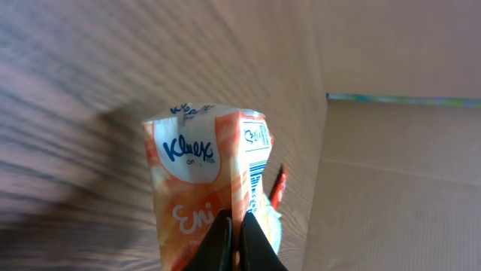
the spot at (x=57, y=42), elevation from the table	0.0 inches.
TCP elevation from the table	2.8 inches.
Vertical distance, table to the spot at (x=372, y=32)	4.3 inches.
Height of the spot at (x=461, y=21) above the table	9.8 inches.
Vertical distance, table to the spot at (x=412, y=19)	6.8 inches.
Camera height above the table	4.4 inches.
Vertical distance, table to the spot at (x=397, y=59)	6.5 inches.
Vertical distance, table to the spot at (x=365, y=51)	3.9 inches.
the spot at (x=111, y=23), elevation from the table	0.0 inches.
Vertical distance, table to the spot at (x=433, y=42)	8.7 inches.
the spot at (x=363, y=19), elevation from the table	3.6 inches.
